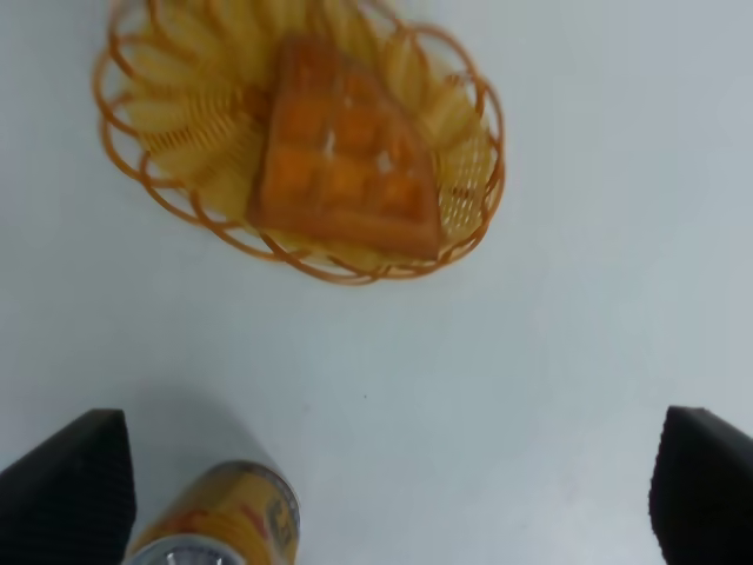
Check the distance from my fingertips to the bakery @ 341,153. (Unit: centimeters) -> 21.9 centimeters
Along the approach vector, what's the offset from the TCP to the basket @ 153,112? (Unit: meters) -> 0.252 meters
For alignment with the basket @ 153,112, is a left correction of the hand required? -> yes
